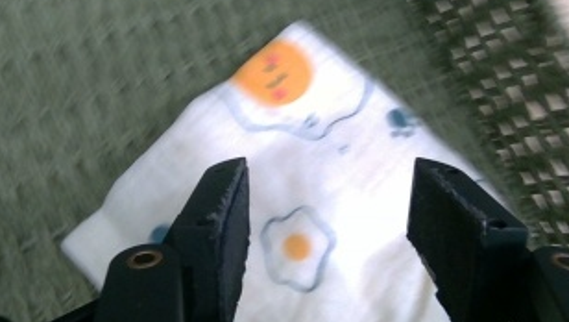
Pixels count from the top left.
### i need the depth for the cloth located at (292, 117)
17.7 centimeters, roughly.

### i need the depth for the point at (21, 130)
16.5 centimeters, roughly.

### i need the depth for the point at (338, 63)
18.9 centimeters, roughly.

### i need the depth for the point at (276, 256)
16.0 centimeters, roughly.

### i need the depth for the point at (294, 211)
16.5 centimeters, roughly.

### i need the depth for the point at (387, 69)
20.7 centimeters, roughly.

